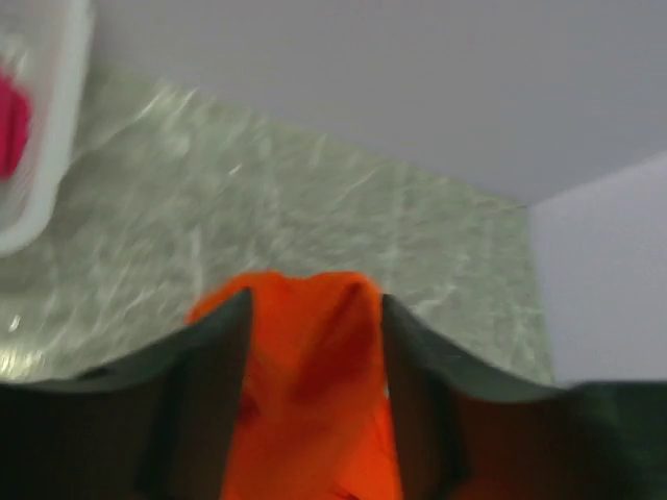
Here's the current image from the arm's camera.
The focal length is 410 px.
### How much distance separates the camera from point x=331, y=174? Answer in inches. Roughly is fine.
It's about 22 inches away.

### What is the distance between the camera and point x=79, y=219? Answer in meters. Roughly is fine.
Depth: 0.37 meters.

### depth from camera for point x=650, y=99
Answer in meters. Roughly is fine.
It's about 0.53 meters away.

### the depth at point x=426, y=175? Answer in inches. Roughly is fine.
Estimated at 26 inches.

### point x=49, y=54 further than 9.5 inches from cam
Yes

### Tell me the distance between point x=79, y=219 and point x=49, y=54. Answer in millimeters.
roughly 136 millimeters

